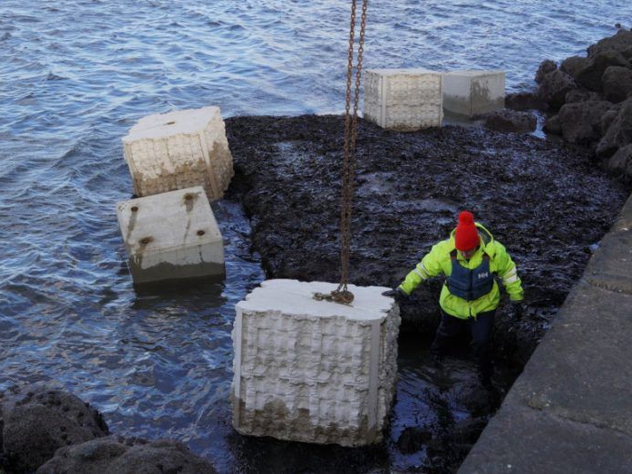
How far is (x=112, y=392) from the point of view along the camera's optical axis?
864cm

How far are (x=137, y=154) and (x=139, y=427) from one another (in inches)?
219

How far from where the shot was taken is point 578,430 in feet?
19.1

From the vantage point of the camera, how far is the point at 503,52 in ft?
86.2

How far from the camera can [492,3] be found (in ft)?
110

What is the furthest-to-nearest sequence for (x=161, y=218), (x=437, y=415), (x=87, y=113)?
1. (x=87, y=113)
2. (x=161, y=218)
3. (x=437, y=415)

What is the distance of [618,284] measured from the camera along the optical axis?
25.5 feet

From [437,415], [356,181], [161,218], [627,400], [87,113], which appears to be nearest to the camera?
[627,400]

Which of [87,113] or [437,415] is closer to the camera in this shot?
[437,415]

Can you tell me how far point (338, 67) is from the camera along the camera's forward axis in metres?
24.2

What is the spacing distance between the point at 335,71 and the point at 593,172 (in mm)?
11151

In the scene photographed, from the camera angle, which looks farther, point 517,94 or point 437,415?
point 517,94

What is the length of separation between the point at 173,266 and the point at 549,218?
17.4 ft

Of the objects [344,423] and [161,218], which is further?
[161,218]

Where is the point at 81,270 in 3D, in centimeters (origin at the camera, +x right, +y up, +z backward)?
(-335, -48, -1156)

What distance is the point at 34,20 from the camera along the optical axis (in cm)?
2835

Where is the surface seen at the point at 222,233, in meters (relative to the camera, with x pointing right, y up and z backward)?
(-1.42, 0.06, -12.32)

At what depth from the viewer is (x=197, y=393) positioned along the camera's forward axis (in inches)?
334

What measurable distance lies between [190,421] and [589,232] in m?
6.32

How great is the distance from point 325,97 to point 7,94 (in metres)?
8.24

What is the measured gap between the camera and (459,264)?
25.4 feet

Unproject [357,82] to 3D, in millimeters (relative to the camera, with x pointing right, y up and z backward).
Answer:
(339, 1252, -6587)

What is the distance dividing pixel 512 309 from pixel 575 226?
10.0 ft
